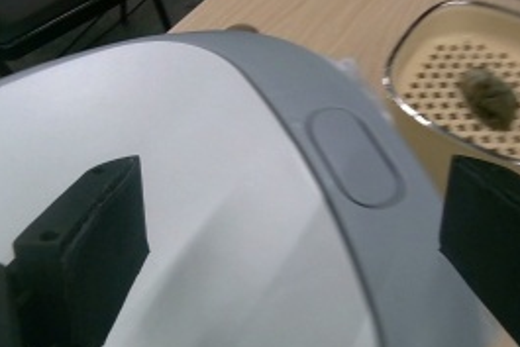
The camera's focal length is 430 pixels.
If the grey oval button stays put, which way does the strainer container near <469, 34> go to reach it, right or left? left
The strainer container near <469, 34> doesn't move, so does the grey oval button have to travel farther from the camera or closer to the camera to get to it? farther
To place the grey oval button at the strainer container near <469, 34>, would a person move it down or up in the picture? up
